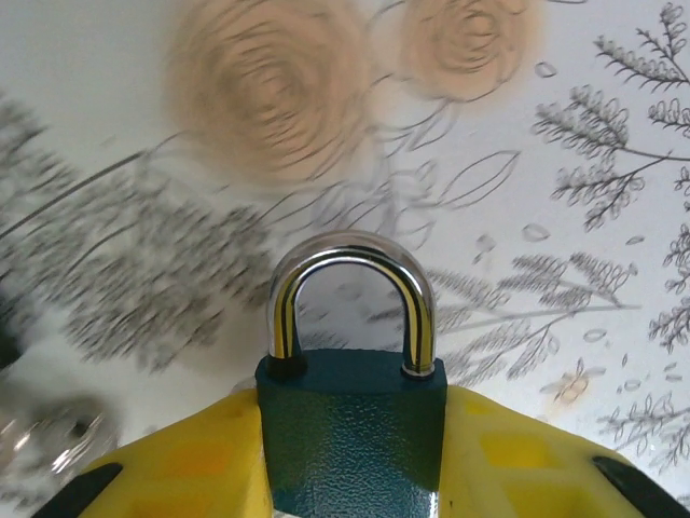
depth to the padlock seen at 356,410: 76 mm.
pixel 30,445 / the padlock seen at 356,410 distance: 78 mm.
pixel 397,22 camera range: 84 mm.
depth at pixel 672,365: 123 mm.
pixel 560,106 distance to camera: 95 mm.
